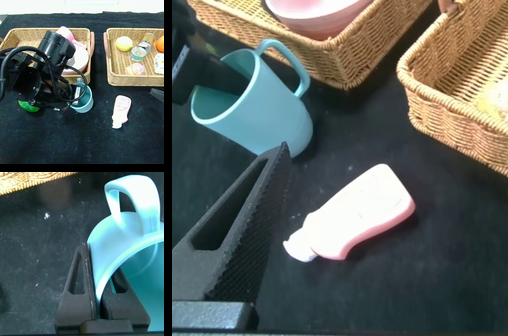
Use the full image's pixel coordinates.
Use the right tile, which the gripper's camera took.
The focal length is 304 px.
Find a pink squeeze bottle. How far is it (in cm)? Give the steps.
Pixel: (357, 214)
Opposite edges: (293, 256), (403, 184)
Size in pixels = sqrt((403 - 293)^2 + (256 - 184)^2) = 131 px
Actual size: about 11.3 cm
Depth = focal length * actual size / size in pixels = 304 * 11.3 / 131 = 26.2 cm
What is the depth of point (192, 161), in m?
0.373
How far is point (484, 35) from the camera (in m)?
0.338
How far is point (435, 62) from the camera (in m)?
0.301
